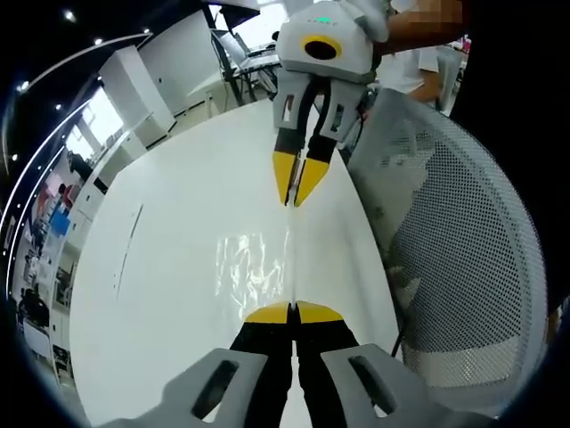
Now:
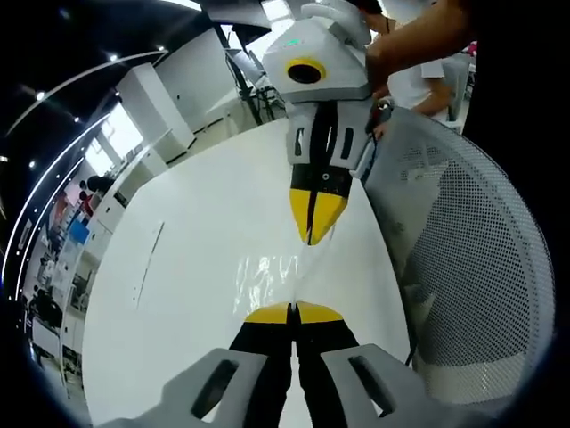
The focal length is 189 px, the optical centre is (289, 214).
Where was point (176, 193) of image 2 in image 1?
[155, 176]
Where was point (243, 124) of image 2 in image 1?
[225, 107]
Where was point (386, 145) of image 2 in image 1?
[370, 128]
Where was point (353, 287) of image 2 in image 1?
[336, 269]
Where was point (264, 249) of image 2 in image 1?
[245, 228]
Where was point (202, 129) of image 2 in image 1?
[183, 112]
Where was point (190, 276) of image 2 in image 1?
[169, 260]
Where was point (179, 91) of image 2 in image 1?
[161, 74]
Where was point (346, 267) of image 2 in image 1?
[328, 248]
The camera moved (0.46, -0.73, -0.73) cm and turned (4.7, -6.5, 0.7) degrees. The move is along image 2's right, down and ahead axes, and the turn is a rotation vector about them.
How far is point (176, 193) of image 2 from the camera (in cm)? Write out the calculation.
Match in image 1: (155, 176)
Lens distortion: too large to triangulate
Estimated depth: about 61.9 cm
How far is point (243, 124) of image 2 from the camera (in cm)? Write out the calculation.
Match in image 1: (225, 107)
Lens distortion: too large to triangulate
Estimated depth: about 267.0 cm
